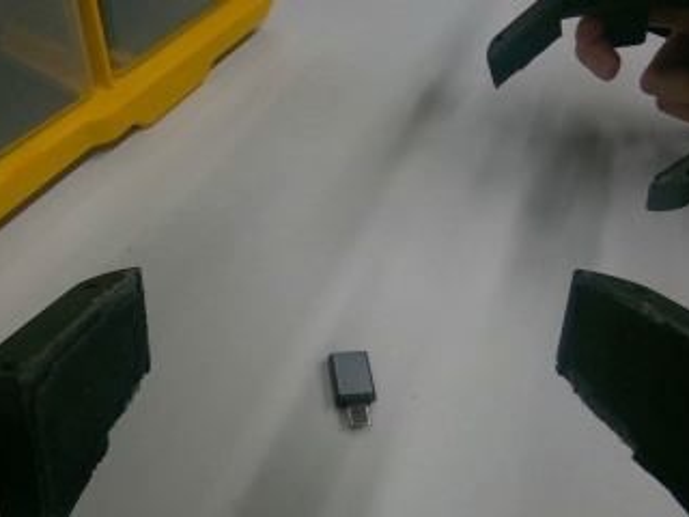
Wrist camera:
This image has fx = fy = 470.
How long would a straight line from pixel (145,393) to pixel (151,184) be in millimeters? Roughly is fine.
99
Find the small grey adapter. Give the pixel, then the depth in millimeters.
(354,382), 168 mm
Between pixel (640,171) and pixel (199,384), which is further from where the shot was taken?
pixel (640,171)
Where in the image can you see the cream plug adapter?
No cream plug adapter visible
